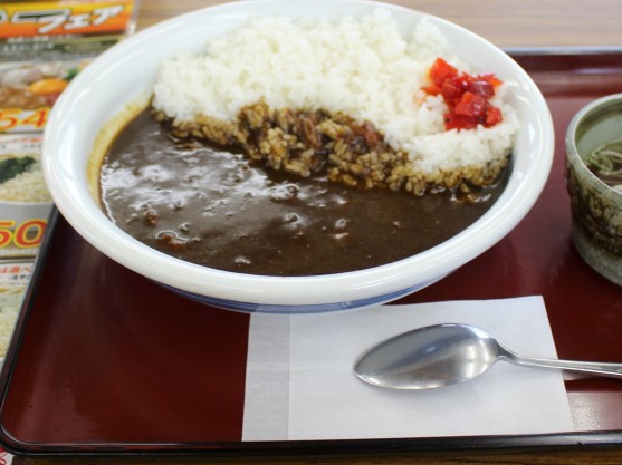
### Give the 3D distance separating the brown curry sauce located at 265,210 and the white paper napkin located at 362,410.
12 centimeters

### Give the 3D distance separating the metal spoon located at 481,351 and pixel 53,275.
21 centimeters

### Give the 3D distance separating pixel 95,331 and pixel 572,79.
33 centimeters

